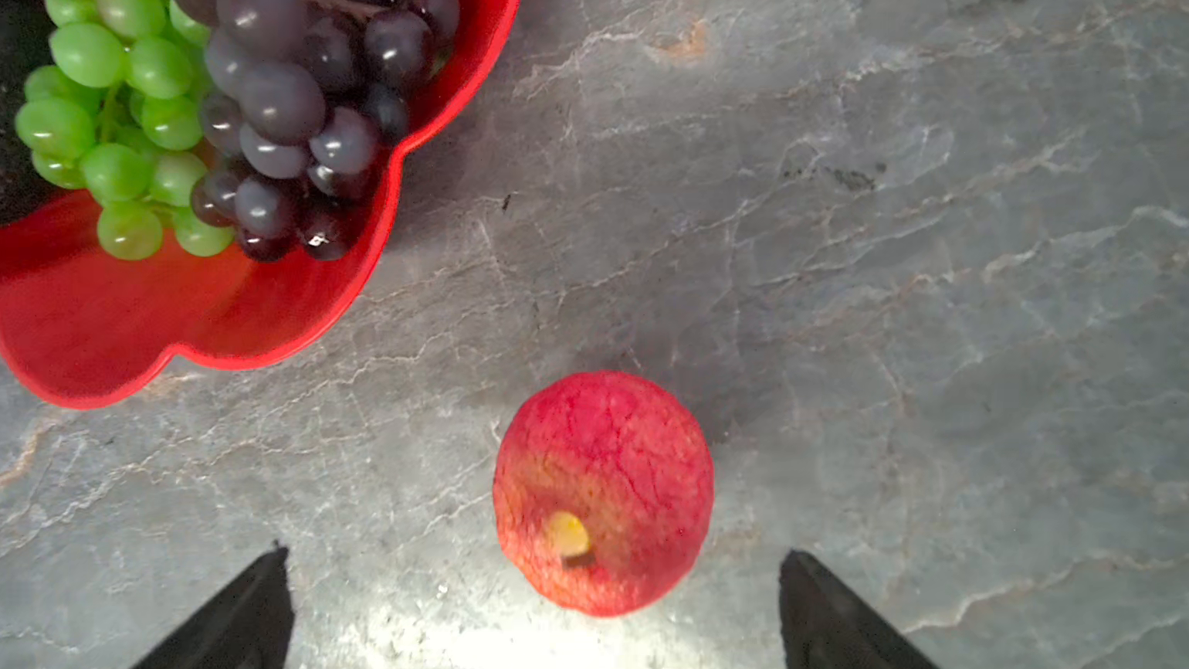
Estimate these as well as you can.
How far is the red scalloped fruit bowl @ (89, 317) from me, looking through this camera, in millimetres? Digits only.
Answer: 182
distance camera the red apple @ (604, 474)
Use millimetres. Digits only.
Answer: 116
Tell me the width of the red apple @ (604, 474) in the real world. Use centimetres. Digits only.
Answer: 5.1
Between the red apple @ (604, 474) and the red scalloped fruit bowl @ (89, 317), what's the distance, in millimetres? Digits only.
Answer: 187
